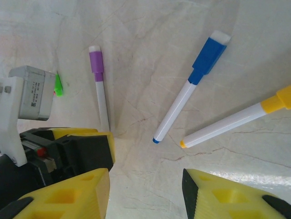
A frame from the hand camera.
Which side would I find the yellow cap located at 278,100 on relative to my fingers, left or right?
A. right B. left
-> A. right
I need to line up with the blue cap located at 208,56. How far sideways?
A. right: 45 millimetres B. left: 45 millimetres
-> A. right: 45 millimetres
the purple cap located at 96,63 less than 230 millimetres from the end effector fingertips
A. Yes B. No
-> A. Yes
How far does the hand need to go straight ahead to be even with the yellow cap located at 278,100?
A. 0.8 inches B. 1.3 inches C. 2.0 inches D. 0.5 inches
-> B. 1.3 inches
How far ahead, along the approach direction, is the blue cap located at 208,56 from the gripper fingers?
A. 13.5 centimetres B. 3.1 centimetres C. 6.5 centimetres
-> C. 6.5 centimetres
